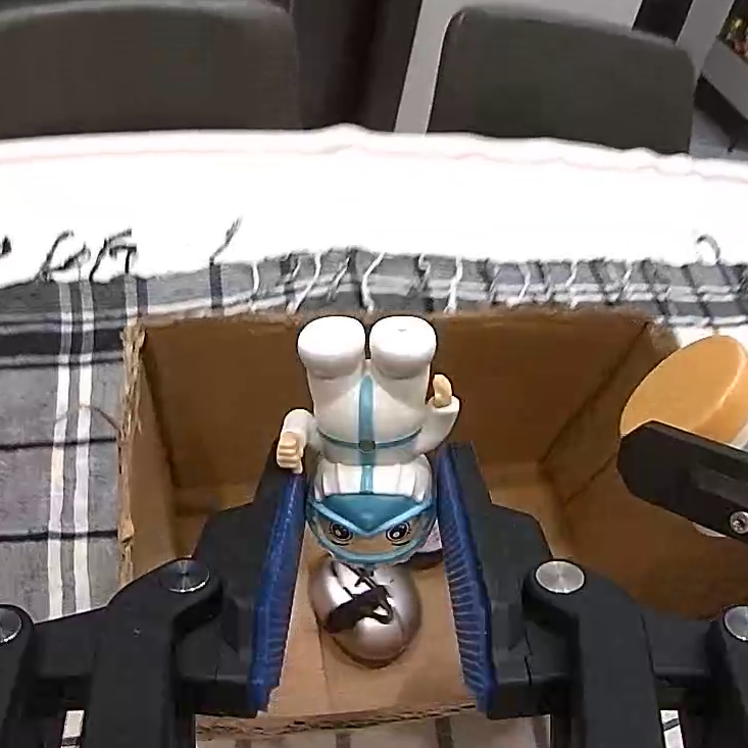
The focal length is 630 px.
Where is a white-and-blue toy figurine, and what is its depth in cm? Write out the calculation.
Position in the image: (380, 416)
Opposite edges: (283, 421), (431, 450)
Size in pixels = sqrt((431 - 283)^2 + (450 - 421)^2) = 151 px
True size: about 2.8 cm
Distance = focal length * true size / size in pixels = 630 * 2.8 / 151 = 11.7 cm
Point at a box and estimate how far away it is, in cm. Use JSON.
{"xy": [544, 384], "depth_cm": 30.2}
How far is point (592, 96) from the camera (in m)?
0.694
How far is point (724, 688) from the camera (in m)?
0.057
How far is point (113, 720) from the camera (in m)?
0.053
